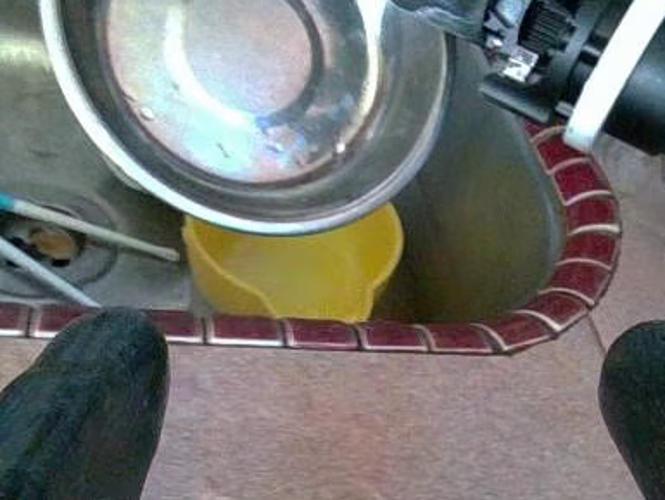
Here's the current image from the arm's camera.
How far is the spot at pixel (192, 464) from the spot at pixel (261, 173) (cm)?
13.3 cm.
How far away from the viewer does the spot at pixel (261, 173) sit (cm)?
25.8 cm.
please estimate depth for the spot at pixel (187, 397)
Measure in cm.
15.7 cm.
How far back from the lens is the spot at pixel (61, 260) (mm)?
374 mm.
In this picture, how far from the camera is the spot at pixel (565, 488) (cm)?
17.0 cm.
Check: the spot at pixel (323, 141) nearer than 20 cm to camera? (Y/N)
N.
